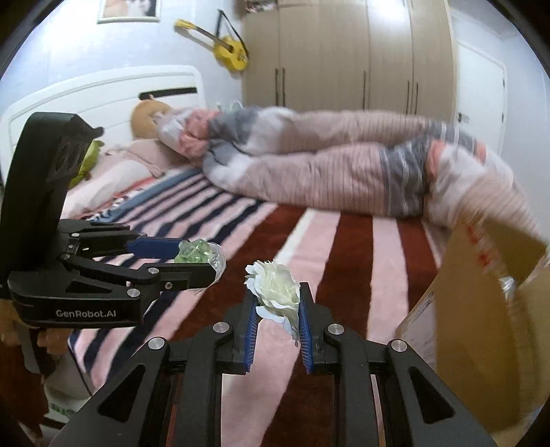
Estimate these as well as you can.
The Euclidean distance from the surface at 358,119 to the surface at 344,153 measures 0.4 ft.
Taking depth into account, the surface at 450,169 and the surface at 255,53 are 7.3 ft apart.
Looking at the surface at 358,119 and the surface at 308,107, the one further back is the surface at 308,107.
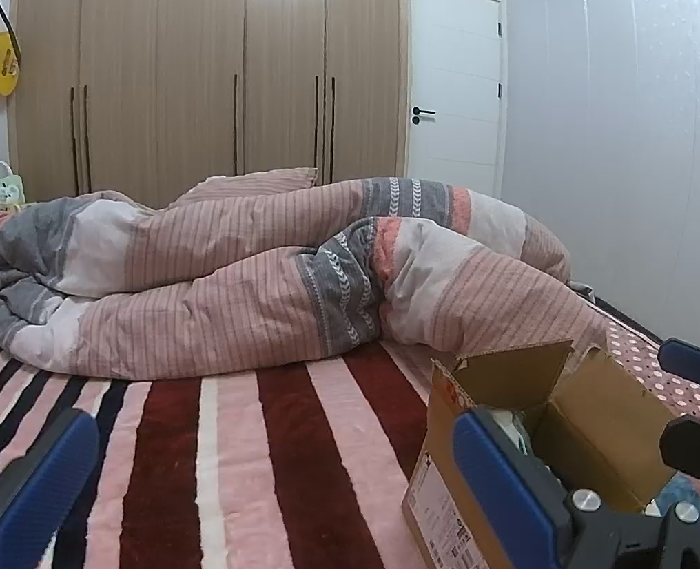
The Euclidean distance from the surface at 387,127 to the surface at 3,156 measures 6.8 ft.
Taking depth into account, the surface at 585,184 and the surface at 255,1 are 6.8 ft apart.
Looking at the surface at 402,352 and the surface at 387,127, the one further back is the surface at 387,127.
